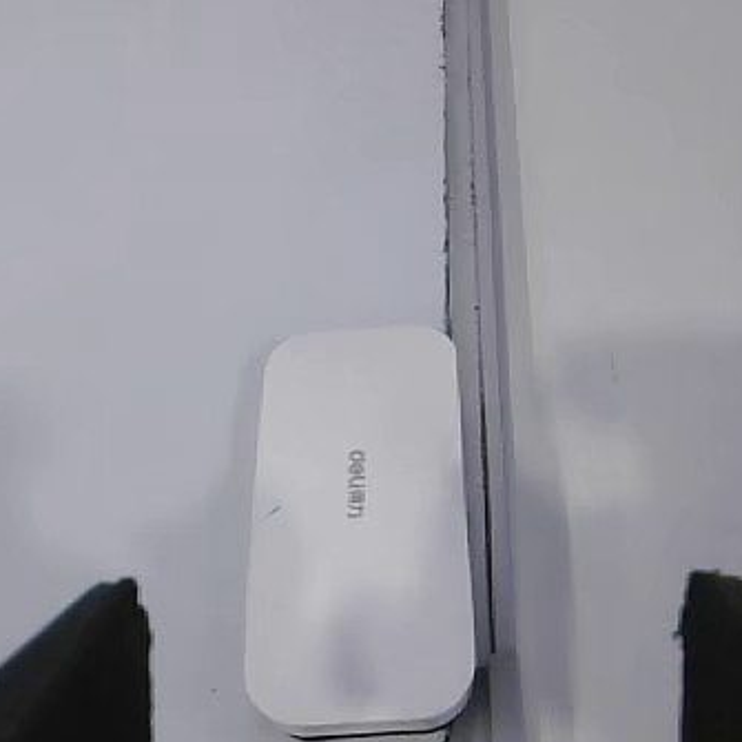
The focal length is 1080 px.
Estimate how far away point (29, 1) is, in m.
0.527
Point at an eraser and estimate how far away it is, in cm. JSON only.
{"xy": [359, 552], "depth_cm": 29.7}
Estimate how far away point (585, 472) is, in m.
0.358
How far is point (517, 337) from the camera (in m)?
0.392
